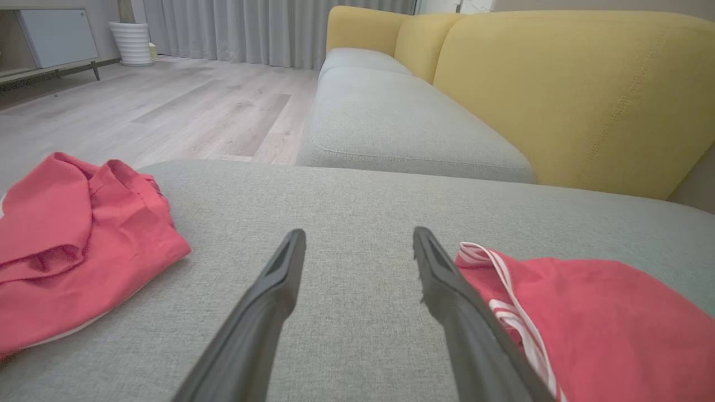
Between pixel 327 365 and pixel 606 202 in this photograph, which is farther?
pixel 606 202

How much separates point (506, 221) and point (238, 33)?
3840 millimetres

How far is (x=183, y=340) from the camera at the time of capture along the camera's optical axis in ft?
0.583

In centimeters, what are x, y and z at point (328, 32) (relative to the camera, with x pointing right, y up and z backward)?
(-26.5, 168.6, -249.3)

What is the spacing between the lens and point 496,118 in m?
0.868

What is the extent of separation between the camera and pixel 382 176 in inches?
16.57

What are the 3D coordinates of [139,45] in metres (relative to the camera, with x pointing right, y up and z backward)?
(-2.081, 1.608, -2.490)

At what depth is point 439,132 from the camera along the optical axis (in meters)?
0.662

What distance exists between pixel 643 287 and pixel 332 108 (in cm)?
71.4

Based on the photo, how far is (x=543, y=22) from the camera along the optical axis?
73.2 centimetres

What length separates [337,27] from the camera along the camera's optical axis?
2442 mm

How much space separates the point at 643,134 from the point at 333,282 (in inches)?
27.48

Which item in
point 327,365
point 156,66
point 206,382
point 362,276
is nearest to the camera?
point 206,382

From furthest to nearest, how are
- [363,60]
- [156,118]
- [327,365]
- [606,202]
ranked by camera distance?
1. [363,60]
2. [156,118]
3. [606,202]
4. [327,365]

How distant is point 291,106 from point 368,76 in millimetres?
990

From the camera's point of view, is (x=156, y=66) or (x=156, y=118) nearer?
(x=156, y=118)

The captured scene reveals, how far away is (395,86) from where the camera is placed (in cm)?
104.9

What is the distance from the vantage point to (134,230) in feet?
0.694

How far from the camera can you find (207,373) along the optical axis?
55mm

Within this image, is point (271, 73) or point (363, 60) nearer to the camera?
point (363, 60)

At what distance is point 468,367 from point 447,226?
255 mm

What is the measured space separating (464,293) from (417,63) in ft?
6.403

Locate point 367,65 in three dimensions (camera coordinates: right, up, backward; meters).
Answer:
(0.064, 0.901, -1.640)
